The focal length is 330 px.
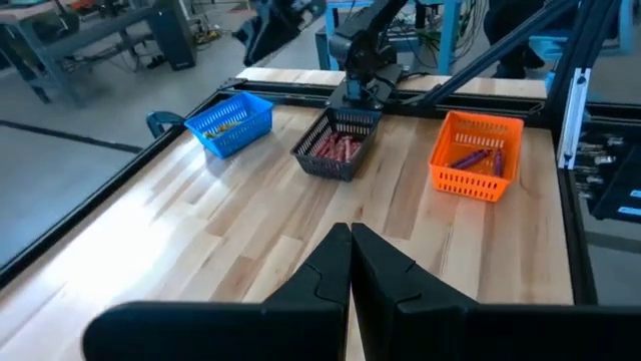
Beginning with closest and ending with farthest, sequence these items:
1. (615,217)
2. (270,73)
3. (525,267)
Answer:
(525,267) → (615,217) → (270,73)

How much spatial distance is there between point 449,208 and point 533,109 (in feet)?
0.892

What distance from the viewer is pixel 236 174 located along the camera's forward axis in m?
0.596

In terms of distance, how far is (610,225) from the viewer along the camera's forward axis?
54.78 inches

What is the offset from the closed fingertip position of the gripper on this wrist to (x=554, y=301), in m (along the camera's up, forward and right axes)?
(-0.111, 0.244, 0.246)

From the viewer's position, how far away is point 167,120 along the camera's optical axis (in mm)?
731

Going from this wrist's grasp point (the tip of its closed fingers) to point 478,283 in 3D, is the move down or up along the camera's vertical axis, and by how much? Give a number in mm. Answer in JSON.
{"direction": "down", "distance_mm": 99}

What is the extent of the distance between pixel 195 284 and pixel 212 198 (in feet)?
0.551

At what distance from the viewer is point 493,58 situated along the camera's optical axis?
20.81 inches

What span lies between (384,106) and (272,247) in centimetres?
37.7

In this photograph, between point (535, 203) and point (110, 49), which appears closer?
point (535, 203)

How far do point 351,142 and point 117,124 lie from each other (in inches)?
110.33

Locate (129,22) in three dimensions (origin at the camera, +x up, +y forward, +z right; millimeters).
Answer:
(1593, 3187, -1917)

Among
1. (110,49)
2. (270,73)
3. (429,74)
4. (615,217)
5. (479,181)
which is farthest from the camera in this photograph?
(110,49)

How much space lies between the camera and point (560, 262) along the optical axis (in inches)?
15.21

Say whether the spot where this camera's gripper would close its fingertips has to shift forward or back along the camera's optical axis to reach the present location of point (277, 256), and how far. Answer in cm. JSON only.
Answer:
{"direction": "forward", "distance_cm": 34.2}

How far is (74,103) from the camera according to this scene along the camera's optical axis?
10.347 feet

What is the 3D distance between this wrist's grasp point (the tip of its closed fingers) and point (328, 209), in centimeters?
39.4

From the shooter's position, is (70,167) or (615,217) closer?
(615,217)

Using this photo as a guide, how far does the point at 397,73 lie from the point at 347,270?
76.8cm

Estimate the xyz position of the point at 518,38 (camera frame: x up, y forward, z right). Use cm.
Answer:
(22.5, 50.0, 30.5)

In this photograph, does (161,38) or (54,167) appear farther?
(161,38)

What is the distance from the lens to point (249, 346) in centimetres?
3.5

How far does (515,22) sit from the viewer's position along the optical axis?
1657 mm

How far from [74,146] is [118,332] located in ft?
10.457

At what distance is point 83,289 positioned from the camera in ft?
1.490

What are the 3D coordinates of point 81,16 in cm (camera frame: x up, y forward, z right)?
(165.7, 319.5, -240.1)
